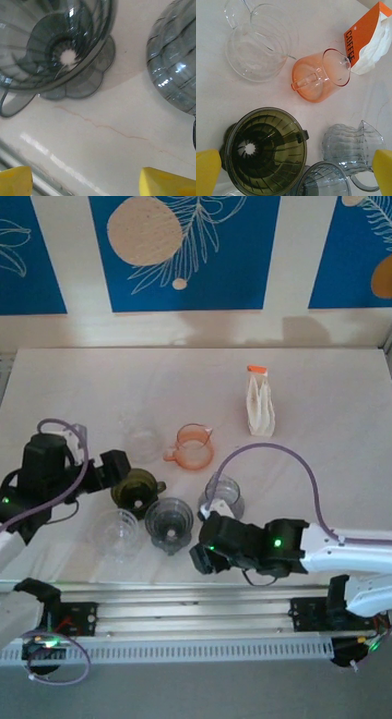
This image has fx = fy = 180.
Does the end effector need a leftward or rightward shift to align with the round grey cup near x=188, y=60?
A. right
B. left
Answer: A. right
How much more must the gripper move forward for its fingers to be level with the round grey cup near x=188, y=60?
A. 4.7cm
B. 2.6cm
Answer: A. 4.7cm
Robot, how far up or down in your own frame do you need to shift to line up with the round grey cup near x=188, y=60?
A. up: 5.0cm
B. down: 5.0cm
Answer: A. up: 5.0cm
